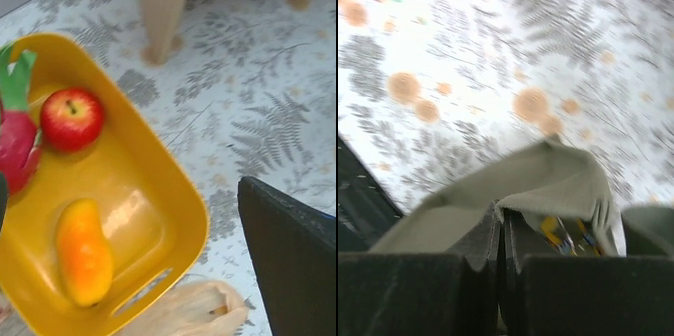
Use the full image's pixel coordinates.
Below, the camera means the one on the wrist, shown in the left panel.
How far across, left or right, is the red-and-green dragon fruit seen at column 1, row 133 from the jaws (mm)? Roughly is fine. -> Approximately 133 mm left.
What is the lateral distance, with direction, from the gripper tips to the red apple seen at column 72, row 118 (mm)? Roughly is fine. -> 62 mm left or so.
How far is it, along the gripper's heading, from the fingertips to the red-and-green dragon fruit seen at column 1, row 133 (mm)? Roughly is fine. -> 195 mm along the approach axis.
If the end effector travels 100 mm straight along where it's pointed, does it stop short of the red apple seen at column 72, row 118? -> yes
